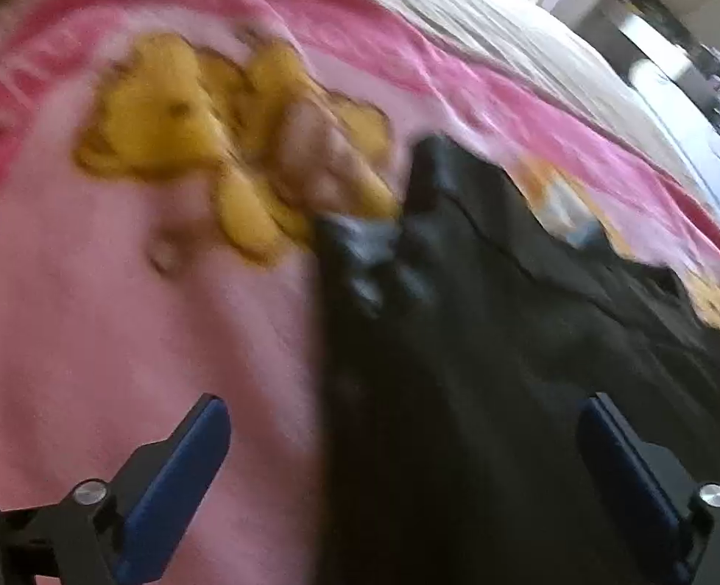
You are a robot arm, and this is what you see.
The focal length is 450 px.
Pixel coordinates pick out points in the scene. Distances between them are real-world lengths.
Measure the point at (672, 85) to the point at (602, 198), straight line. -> 1.83 metres
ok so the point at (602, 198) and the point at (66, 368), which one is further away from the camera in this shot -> the point at (602, 198)
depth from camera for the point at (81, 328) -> 0.14 metres
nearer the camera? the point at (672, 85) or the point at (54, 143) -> the point at (54, 143)
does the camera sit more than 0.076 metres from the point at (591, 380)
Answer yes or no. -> yes
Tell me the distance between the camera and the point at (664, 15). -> 1.88 metres
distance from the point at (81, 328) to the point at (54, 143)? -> 0.10 metres
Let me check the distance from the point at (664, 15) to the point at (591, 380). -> 2.94 metres
